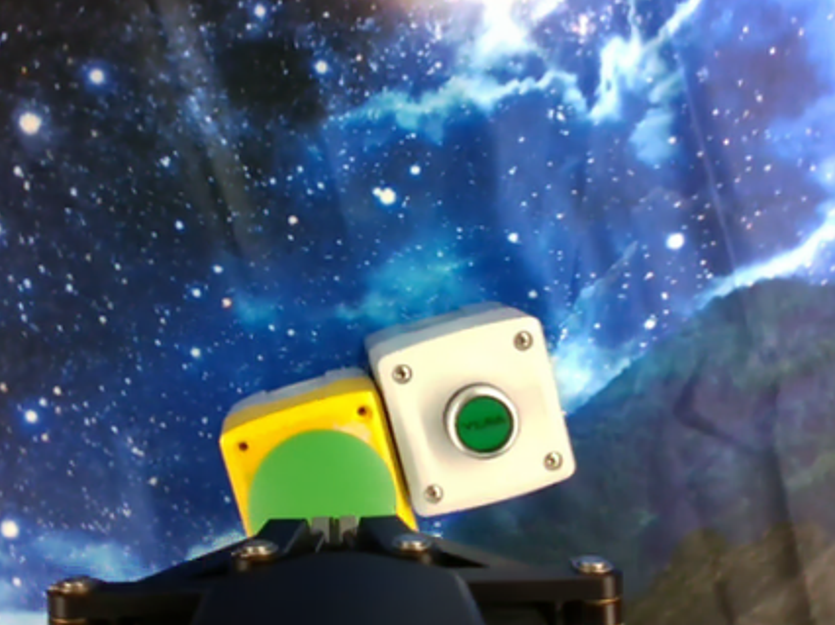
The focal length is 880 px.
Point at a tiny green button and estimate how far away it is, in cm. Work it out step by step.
Pixel: (483, 418)
Edges: (464, 406), (504, 446)
Apparent size = √((504 - 464)² + (446 - 406)²) = 57 px
Physical size ≈ 2.3 cm
Distance from the camera = focal length × physical size / apparent size = 880 × 2.3 / 57 = 35.5 cm
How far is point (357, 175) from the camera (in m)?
0.424
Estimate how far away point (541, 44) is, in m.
0.423
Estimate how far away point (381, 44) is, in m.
0.419
